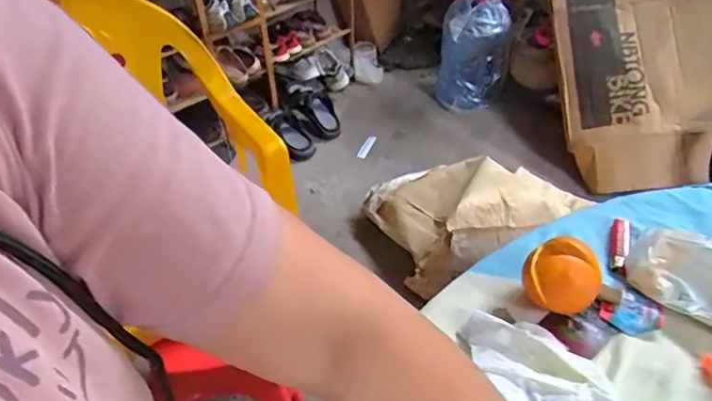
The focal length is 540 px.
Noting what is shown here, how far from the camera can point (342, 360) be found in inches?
11.04

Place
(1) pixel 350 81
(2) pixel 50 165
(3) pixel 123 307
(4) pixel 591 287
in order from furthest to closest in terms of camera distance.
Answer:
(1) pixel 350 81 > (4) pixel 591 287 > (3) pixel 123 307 > (2) pixel 50 165

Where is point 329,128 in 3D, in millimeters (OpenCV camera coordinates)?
(-106, -298, 2261)

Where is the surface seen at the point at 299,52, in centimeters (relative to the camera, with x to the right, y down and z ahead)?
(-23.8, -63.5, 236.1)

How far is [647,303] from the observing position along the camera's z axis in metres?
0.54

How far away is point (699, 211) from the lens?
641mm

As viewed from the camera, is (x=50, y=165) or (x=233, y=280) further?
(x=233, y=280)

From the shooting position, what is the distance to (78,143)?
0.20 meters

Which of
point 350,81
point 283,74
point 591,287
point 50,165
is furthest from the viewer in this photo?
point 350,81

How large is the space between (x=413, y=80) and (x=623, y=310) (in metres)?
2.31

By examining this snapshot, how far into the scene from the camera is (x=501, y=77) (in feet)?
7.20

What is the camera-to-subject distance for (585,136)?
206.7cm

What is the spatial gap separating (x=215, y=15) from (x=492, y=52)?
3.533 feet

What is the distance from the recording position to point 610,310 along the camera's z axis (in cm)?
53.3

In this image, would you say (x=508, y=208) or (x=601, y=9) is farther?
(x=601, y=9)

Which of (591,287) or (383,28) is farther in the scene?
(383,28)

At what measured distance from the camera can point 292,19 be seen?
251.7cm

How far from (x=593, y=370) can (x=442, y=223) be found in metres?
1.13

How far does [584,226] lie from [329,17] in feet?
7.76

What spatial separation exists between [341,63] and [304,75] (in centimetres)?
20.1

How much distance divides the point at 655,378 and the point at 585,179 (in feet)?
5.37

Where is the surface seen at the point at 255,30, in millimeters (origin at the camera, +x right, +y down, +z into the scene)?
(-382, -658, 2151)

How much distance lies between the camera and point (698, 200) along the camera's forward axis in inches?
25.99
